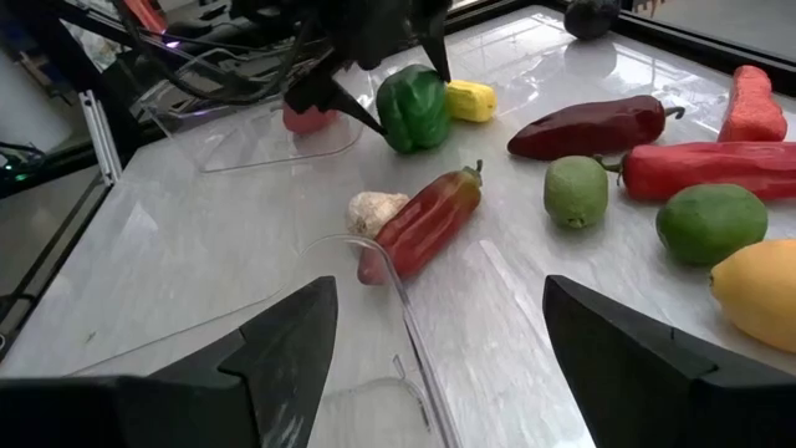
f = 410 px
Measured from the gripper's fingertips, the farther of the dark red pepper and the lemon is the dark red pepper.
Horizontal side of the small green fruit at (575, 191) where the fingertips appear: left
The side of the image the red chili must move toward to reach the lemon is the right.
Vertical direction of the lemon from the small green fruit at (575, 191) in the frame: down
